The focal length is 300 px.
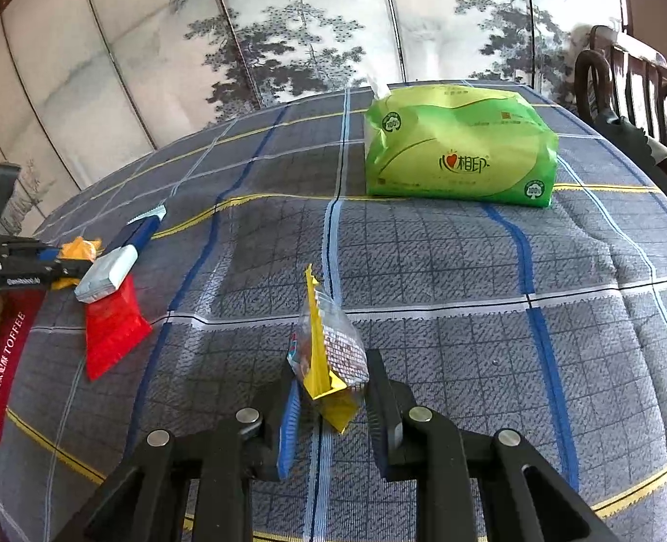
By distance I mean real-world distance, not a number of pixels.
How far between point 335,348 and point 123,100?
1275 millimetres

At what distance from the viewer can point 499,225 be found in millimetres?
149

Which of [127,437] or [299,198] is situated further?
[299,198]

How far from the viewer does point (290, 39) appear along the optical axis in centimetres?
71.0

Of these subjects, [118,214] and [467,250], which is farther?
[118,214]

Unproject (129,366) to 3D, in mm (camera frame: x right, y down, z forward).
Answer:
(-132, 60, 152)

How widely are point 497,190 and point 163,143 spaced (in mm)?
1210

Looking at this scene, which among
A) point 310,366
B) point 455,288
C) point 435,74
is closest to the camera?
point 310,366

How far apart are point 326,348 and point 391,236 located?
8.9 centimetres

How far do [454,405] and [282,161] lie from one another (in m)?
0.27

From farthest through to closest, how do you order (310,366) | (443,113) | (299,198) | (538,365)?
(299,198) > (443,113) > (538,365) > (310,366)

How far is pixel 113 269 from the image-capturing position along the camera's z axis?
186 mm

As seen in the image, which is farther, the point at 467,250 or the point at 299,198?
the point at 299,198

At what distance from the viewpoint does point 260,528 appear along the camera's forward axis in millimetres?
84

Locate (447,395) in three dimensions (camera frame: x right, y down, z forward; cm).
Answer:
(4.8, 5.1, 11.0)

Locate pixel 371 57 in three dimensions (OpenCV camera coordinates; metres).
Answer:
(0.123, -0.691, 0.779)

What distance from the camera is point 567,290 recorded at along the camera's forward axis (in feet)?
0.40

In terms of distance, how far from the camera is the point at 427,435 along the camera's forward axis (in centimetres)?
6.4

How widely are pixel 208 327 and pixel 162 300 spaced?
0.180 ft

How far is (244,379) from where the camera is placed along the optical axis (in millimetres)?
133

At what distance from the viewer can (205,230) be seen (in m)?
0.23

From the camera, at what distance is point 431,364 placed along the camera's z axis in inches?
4.75

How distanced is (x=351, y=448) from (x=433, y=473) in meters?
0.06
